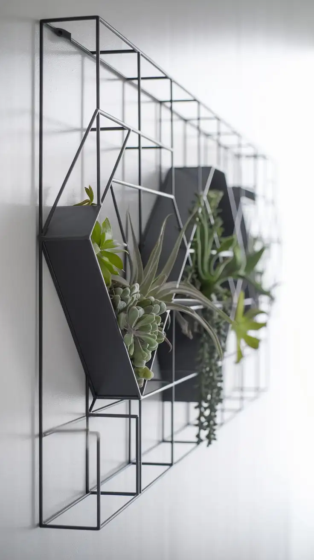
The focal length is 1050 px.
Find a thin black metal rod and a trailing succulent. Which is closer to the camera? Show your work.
Thin black metal rod: pixel (41, 281), depth ≈ 103.5 cm
Trailing succulent: pixel (213, 287), depth ≈ 141.7 cm
Compare the depths: 103.5 < 141.7
Closer to the camera: thin black metal rod
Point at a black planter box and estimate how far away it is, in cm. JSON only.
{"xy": [148, 242], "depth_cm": 130.4}
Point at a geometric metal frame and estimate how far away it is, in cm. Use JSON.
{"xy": [140, 188], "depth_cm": 114.2}
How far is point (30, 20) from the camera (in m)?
1.022
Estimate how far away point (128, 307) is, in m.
1.080
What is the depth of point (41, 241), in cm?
103.7
